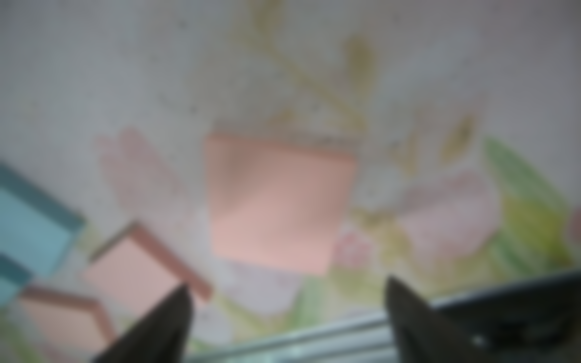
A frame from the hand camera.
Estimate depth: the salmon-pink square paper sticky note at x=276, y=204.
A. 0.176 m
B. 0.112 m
B. 0.112 m
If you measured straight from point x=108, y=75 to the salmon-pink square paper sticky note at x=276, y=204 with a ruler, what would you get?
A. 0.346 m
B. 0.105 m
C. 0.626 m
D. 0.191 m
B. 0.105 m
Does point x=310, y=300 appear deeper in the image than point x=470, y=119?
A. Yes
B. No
A. Yes
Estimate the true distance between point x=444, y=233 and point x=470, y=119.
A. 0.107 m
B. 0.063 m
B. 0.063 m
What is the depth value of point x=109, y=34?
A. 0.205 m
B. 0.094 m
B. 0.094 m
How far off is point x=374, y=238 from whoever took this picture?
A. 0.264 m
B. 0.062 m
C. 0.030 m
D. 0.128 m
D. 0.128 m
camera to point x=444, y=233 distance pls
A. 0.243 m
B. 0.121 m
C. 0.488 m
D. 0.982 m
B. 0.121 m
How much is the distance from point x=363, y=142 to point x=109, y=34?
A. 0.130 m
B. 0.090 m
A. 0.130 m
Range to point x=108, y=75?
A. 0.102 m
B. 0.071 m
A. 0.102 m
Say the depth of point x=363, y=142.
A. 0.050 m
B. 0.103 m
B. 0.103 m
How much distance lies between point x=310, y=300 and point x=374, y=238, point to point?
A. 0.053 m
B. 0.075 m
B. 0.075 m
